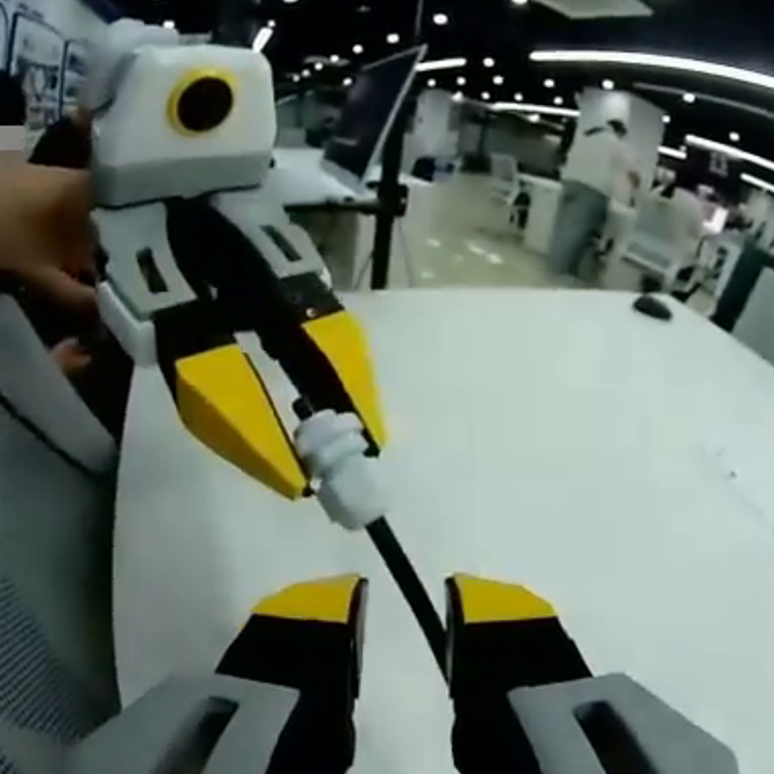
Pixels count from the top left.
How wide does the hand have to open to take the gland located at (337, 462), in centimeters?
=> 1.8 centimeters.
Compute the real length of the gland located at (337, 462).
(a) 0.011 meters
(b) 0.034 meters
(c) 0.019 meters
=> (b) 0.034 meters
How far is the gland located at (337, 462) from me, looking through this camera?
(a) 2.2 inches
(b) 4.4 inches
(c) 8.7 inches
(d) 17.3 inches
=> (b) 4.4 inches
